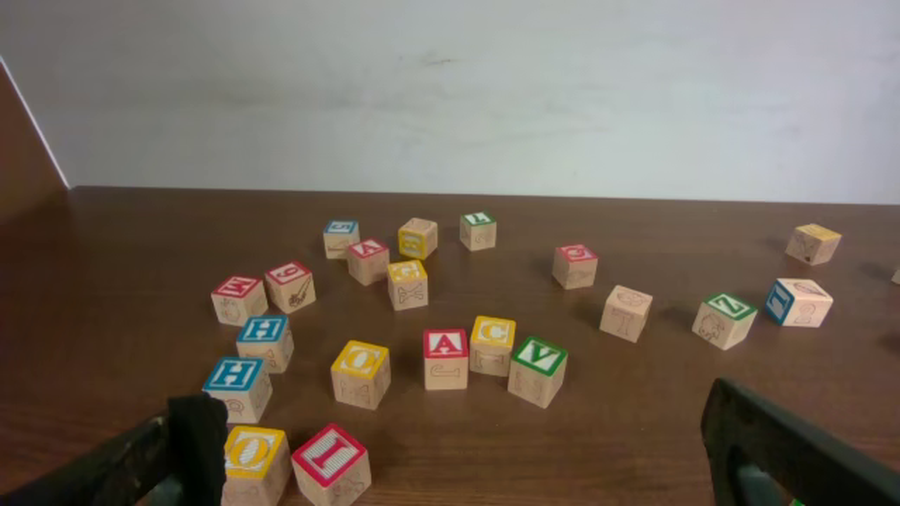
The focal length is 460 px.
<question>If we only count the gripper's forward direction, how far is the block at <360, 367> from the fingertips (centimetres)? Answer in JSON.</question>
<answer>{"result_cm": 16.5}</answer>
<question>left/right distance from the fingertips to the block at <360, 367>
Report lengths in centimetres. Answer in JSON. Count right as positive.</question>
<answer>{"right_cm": -5.8}</answer>
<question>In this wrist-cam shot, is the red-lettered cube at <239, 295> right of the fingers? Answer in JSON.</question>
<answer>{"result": false}</answer>
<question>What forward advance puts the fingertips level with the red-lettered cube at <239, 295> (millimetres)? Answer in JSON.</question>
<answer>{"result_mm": 242}</answer>
